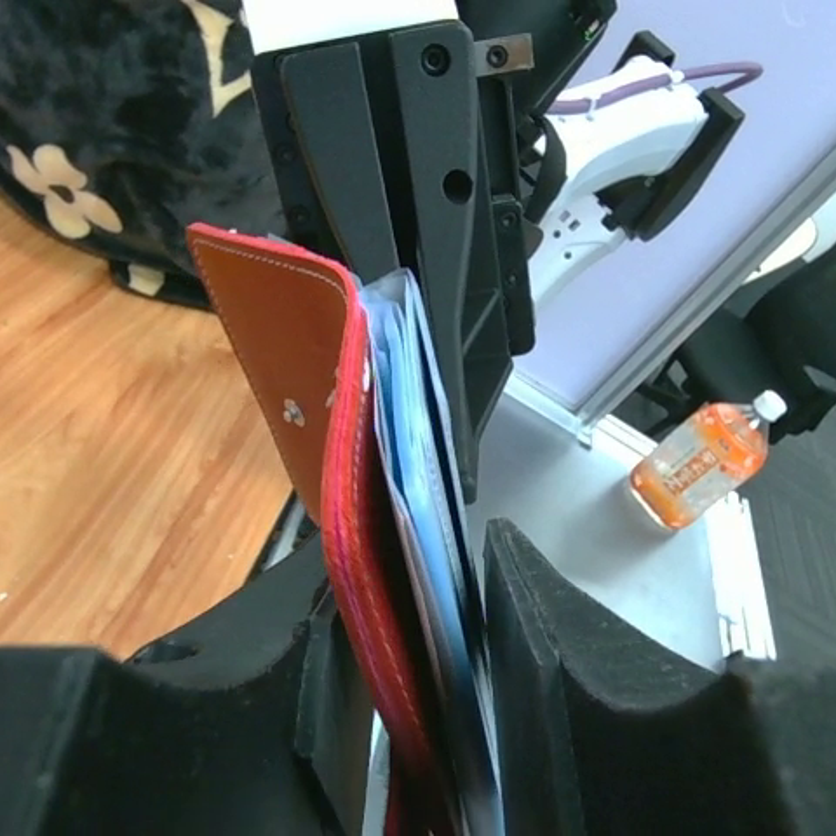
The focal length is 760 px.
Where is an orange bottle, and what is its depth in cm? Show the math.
Location: (707, 457)
Opposite edges: (645, 507), (779, 399)
Size in pixels = sqrt((779 - 645)^2 + (507 - 399)^2) = 172 px
Actual size ≈ 20.0 cm
Depth = focal length * actual size / size in pixels = 760 * 20.0 / 172 = 88.4 cm
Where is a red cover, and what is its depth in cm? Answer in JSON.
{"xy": [281, 291], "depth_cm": 13.0}
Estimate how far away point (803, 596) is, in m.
2.647
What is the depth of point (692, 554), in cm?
93.6
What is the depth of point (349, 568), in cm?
9.5
